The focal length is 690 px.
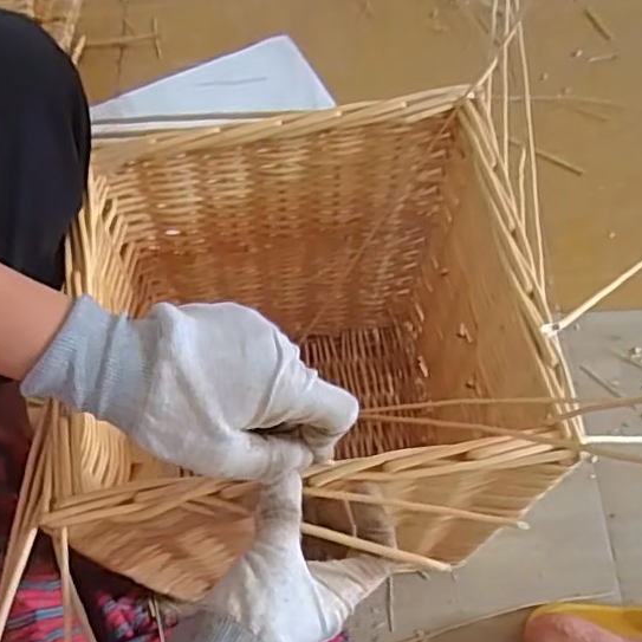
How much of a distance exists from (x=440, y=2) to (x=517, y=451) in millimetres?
920

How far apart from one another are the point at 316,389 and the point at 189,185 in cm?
29.6

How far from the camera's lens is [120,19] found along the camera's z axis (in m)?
1.088

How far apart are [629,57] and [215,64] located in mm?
621

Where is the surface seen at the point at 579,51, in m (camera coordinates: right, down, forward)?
(0.387, -0.402, 1.080)

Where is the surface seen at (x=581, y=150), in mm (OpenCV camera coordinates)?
(361, -235, 992)

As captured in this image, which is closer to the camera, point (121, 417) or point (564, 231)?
point (121, 417)

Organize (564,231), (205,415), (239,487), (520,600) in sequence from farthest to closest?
1. (564,231)
2. (520,600)
3. (239,487)
4. (205,415)

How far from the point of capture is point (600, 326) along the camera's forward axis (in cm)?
87.0

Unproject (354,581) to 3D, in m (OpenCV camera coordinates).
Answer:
(0.019, 0.147, 0.383)

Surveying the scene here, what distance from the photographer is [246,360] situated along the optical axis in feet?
1.110

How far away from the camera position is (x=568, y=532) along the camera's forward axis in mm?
763

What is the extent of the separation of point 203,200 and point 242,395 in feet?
1.017

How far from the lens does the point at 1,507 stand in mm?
489

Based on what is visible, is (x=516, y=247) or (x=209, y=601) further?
(x=516, y=247)

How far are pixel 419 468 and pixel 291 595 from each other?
11.0cm

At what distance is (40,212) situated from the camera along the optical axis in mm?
455

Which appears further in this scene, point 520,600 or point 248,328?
point 520,600

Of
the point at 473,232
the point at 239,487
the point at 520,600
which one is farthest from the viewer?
the point at 520,600

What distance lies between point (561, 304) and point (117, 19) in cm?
78.3

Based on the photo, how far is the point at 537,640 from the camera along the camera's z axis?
0.659 metres

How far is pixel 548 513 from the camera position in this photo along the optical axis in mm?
774

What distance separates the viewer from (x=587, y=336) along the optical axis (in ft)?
2.842
